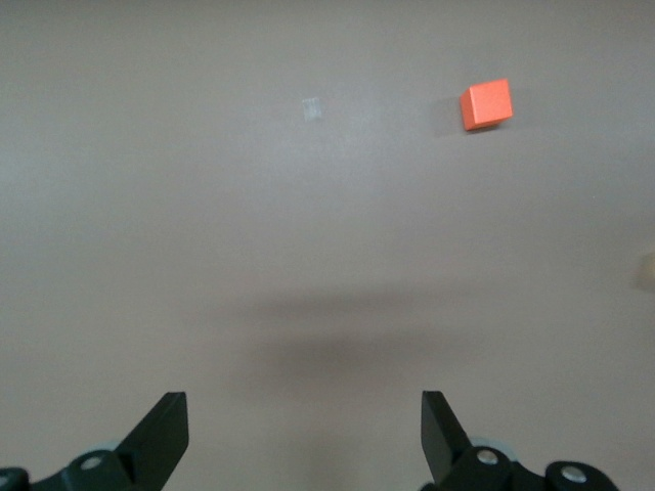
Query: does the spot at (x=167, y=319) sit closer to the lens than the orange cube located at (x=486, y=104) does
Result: nope
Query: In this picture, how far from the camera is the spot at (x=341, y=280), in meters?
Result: 0.594 m.
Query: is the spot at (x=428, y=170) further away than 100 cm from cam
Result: nope
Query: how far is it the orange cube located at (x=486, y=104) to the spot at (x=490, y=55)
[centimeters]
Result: Around 8.7 cm.
